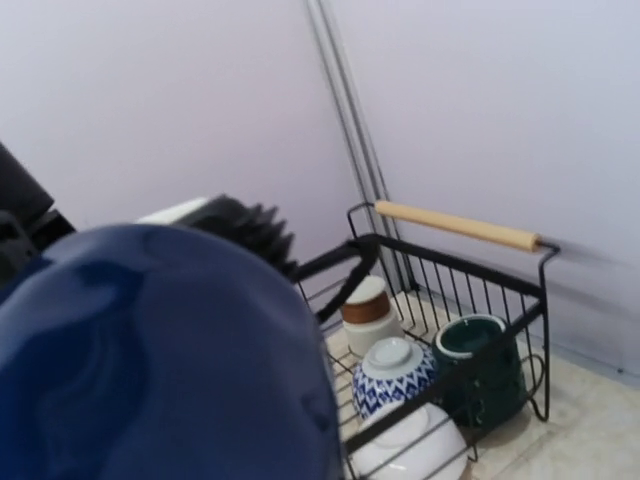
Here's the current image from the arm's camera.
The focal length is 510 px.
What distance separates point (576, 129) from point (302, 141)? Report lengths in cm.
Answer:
Approx. 40.0 centimetres.
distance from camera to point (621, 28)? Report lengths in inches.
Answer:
Approx. 14.4 inches.
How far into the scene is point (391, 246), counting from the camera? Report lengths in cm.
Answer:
Approx. 64.5 centimetres.
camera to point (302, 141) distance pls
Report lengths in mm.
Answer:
Approx. 744 millimetres.
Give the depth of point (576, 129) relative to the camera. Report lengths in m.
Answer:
Approx. 0.450 metres.
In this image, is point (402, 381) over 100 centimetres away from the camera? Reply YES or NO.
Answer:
NO.
